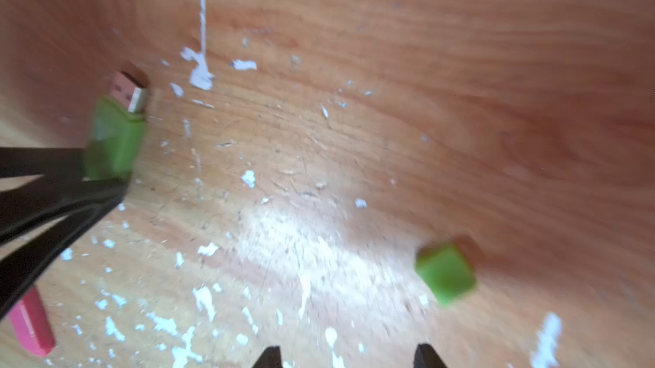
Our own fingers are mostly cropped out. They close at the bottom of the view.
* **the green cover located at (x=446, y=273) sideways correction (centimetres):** right: 3.6
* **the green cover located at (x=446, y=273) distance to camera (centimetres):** 11.0
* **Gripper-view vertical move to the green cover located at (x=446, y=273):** up
